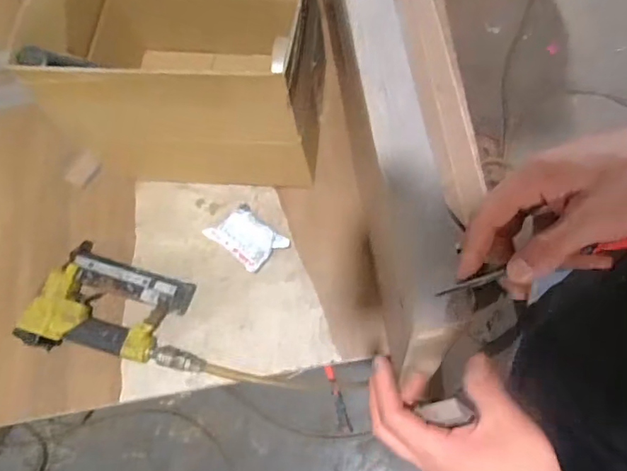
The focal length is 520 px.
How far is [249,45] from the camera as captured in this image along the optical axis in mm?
864

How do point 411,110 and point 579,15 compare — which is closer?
point 411,110

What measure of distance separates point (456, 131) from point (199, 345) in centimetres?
53.8

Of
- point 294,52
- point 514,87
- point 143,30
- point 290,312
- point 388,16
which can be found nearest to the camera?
point 388,16

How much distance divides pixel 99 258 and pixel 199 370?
21.4 cm

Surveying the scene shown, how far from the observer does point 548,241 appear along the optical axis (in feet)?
0.987

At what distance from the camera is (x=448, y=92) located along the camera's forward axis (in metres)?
0.898

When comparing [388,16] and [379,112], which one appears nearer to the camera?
[379,112]

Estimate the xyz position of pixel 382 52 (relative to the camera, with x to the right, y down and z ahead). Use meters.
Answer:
(0.055, -0.143, 0.407)

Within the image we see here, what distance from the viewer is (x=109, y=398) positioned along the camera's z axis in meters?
0.713

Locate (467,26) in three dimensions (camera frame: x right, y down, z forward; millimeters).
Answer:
(505, -680, 1660)

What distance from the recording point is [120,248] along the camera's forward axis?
78.6cm

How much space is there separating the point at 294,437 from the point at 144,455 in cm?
34.9

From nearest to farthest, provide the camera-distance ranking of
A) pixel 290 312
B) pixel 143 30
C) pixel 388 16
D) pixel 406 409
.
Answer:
pixel 406 409, pixel 388 16, pixel 290 312, pixel 143 30

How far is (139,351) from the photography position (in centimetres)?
70.3

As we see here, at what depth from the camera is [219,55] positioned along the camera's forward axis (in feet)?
2.903

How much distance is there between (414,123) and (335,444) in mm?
1044

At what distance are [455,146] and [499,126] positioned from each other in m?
0.861

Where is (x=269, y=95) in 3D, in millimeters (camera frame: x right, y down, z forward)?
(-47, -154, 591)

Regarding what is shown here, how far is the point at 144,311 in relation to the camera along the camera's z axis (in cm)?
72.7

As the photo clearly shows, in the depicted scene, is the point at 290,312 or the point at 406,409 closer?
the point at 406,409

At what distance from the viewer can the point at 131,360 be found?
0.697 meters

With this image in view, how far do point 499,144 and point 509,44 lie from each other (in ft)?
1.431
